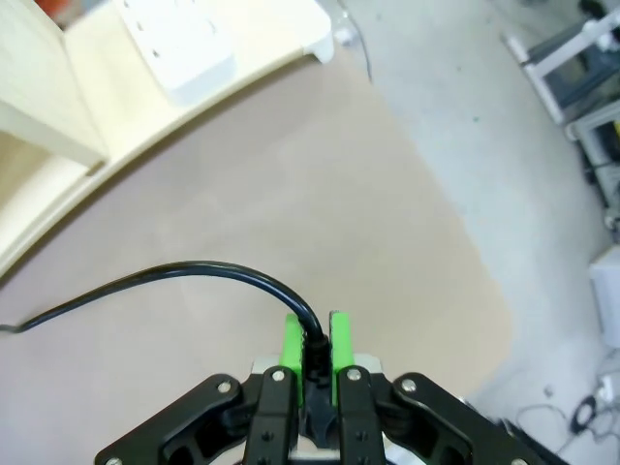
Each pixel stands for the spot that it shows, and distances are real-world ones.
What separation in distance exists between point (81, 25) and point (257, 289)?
362 millimetres

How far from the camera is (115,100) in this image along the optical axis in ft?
0.928

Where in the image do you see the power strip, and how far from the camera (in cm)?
(179, 38), 24.9 cm

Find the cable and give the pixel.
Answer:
(195, 269)

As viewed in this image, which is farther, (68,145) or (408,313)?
(408,313)

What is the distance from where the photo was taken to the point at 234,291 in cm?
33.8

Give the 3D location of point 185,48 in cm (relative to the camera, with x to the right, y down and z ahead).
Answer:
(-10.3, -15.8, 24.9)

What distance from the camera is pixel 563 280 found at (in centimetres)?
134.2

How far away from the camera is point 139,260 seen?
12.99 inches

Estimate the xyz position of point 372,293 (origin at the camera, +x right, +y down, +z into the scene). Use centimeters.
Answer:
(6.2, 5.3, 34.8)

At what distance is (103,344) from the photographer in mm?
324

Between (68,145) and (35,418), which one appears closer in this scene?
(68,145)

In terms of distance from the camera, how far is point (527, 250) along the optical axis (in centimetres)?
133.5

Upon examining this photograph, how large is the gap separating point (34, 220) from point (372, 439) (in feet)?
1.101

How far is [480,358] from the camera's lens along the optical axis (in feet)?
1.163

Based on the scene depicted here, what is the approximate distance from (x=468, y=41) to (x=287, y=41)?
1.539 metres

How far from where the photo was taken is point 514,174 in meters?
1.351

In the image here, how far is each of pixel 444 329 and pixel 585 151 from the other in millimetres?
1722

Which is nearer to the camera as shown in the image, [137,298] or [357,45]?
[137,298]
